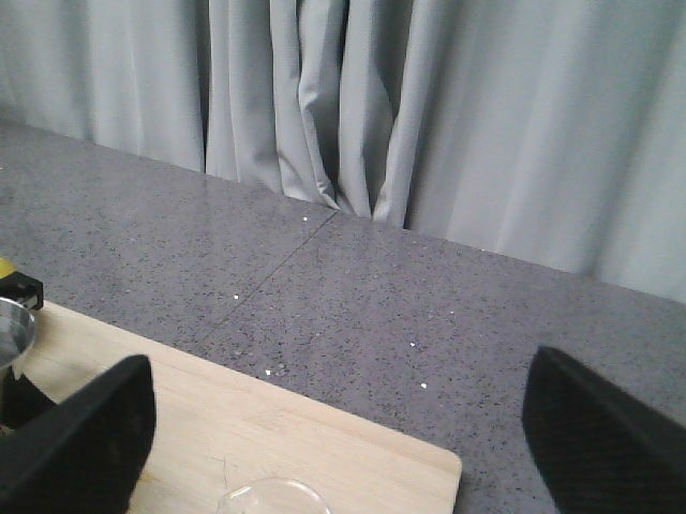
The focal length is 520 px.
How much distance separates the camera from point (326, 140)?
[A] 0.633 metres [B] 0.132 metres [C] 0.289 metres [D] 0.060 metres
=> [A]
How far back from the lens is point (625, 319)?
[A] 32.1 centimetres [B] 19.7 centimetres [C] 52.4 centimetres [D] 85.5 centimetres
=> [C]
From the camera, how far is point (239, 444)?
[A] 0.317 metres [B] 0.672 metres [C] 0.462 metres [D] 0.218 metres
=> [A]
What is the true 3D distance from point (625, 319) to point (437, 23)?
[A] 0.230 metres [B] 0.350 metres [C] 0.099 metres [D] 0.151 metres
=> [B]
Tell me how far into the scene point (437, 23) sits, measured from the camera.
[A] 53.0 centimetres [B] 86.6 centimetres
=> [A]
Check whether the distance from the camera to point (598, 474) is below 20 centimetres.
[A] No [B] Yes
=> [B]
